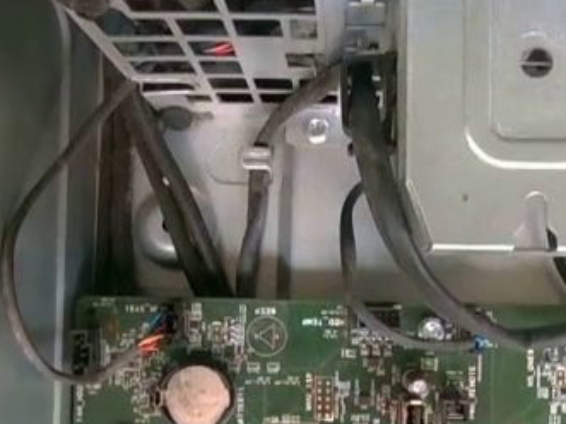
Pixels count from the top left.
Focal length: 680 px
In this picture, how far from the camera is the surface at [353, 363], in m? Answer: 0.204 meters
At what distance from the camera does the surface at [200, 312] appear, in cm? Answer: 21.0 centimeters
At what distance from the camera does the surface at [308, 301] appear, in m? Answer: 0.208 meters
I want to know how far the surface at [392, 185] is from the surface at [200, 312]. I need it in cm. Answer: 9.2 centimeters
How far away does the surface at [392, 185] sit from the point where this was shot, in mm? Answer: 140 millimeters
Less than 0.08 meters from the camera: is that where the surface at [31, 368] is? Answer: No
